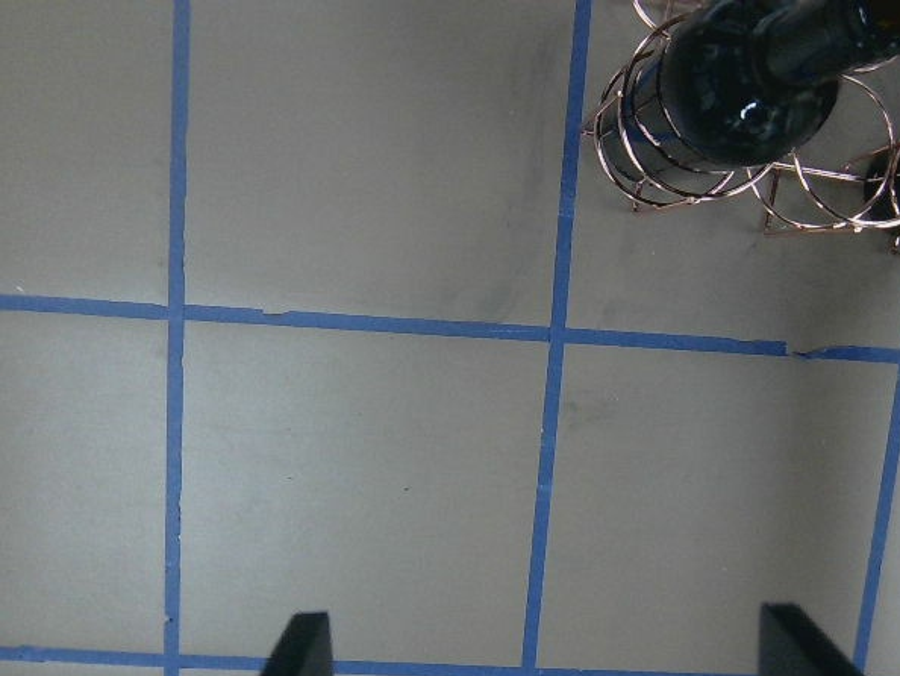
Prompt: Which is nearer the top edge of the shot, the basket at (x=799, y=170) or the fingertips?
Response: The basket at (x=799, y=170).

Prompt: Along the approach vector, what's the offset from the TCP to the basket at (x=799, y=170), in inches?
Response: 8.6 inches.

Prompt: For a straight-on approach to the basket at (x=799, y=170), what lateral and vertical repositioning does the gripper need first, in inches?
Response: Right by 5.9 inches; up by 5.5 inches.

